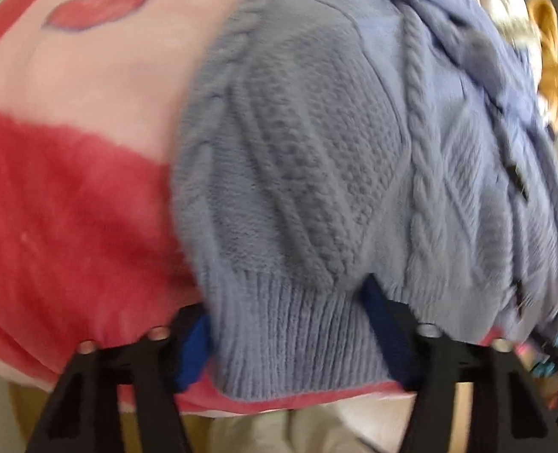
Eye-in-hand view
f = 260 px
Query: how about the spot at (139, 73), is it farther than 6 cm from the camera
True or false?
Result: true
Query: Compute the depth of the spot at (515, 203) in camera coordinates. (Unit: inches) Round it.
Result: ~6 in
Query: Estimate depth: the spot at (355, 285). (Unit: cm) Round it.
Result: ~11 cm
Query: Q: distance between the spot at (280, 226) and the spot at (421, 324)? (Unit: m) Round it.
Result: ~0.07 m
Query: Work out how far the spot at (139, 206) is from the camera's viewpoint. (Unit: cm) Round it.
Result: ~9 cm
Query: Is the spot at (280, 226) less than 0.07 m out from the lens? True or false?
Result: false
